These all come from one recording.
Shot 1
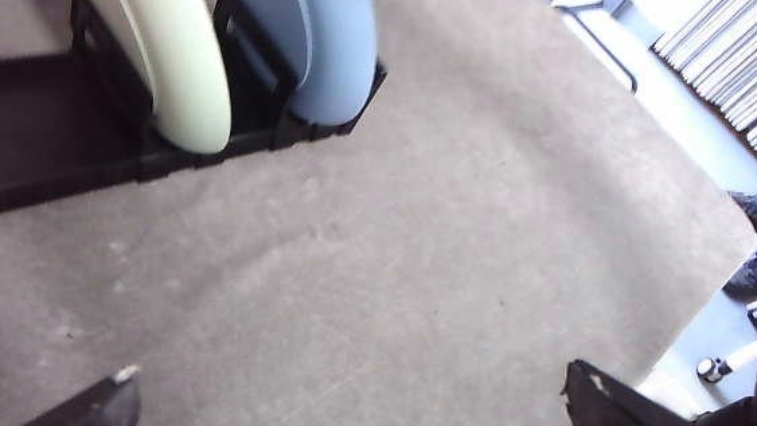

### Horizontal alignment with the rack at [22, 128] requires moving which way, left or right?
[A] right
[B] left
[B] left

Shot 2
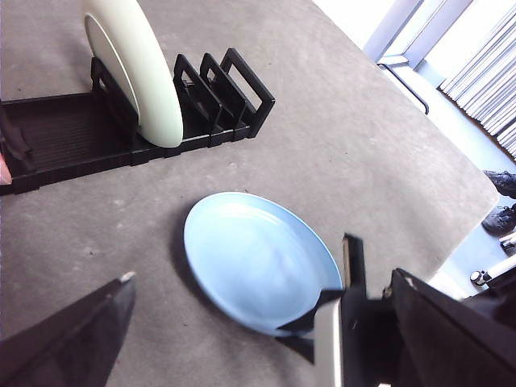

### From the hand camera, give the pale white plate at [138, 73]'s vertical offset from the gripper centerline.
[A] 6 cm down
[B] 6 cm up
[B] 6 cm up

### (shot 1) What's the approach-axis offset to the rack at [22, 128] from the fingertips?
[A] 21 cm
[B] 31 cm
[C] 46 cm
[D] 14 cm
[B] 31 cm

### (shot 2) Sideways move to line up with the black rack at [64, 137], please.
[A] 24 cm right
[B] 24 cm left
[B] 24 cm left

